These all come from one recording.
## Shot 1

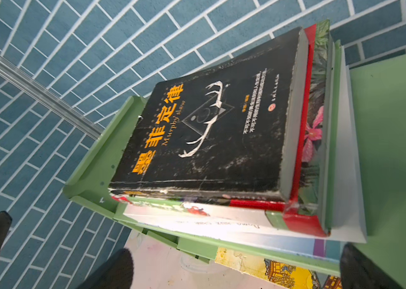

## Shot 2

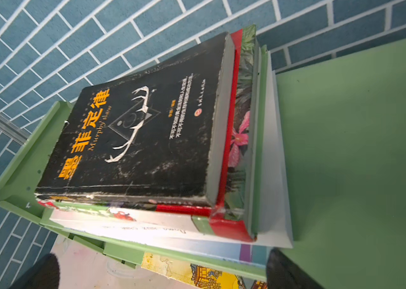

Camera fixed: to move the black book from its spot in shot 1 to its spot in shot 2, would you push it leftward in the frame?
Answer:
yes
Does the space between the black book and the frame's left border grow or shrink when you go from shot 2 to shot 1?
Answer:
grow
